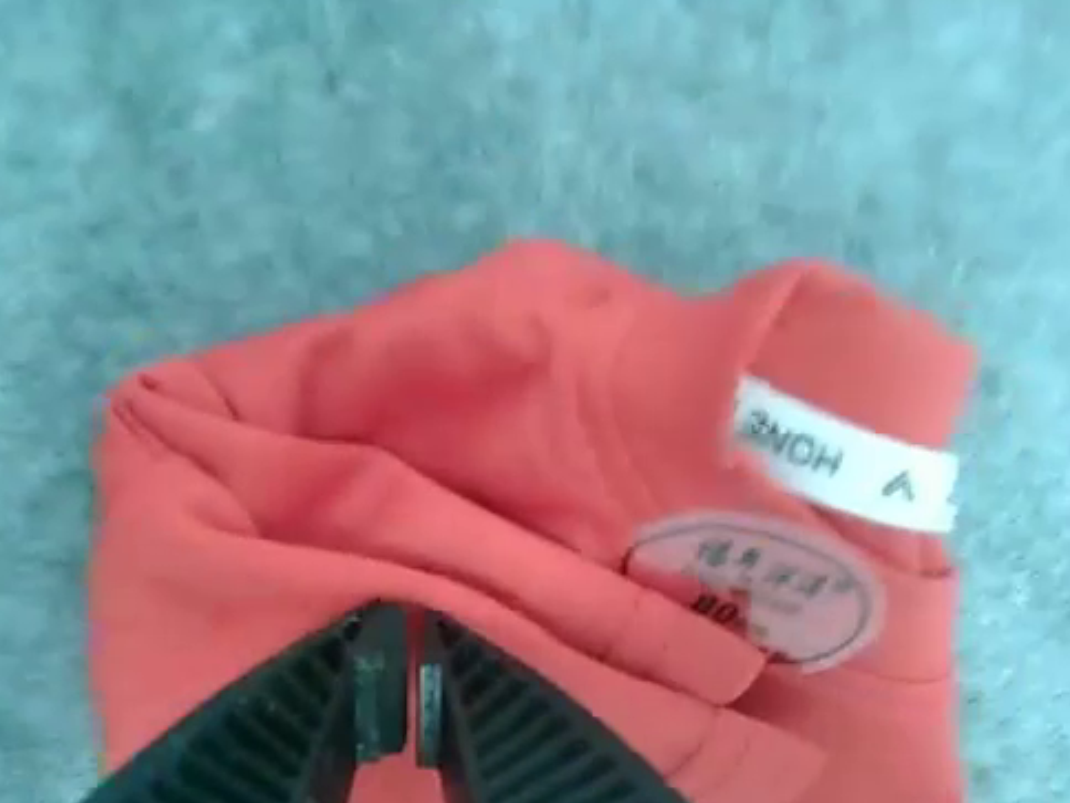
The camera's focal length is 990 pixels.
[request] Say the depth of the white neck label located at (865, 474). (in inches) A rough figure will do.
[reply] 5in
